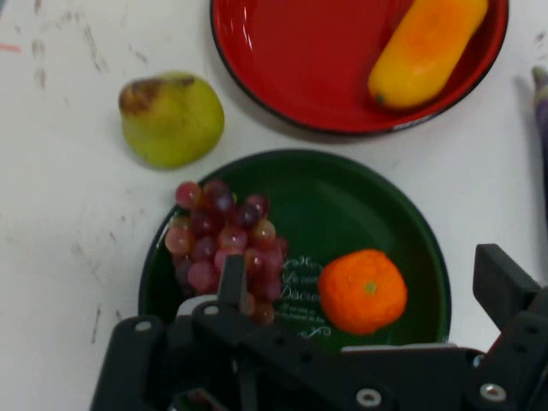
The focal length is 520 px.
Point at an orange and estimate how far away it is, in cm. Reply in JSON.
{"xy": [363, 291], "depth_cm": 34.8}
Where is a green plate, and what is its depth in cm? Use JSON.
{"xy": [342, 196], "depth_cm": 40.9}
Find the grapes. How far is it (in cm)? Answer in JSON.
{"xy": [223, 243], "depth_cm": 35.6}
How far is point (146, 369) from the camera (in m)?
0.109
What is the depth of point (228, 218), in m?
0.369
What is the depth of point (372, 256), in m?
0.357
